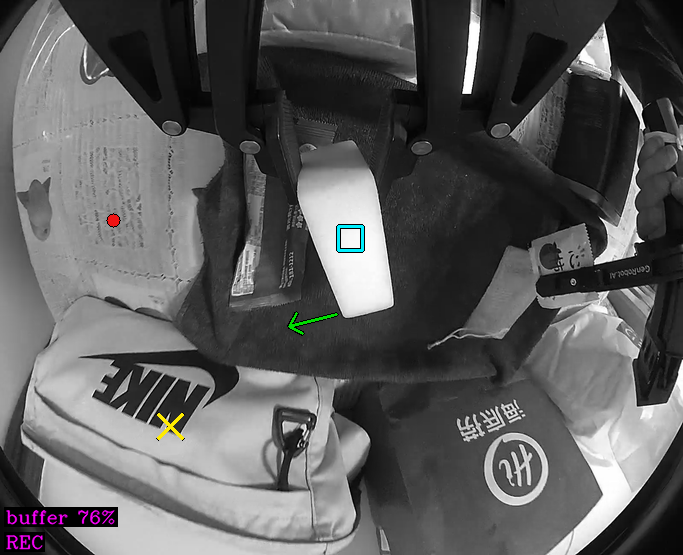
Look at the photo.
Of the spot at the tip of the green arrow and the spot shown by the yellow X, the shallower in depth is the spot shown by the yellow X.
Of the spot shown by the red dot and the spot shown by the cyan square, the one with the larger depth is the spot shown by the red dot.
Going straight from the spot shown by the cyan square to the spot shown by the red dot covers 7.2 in.
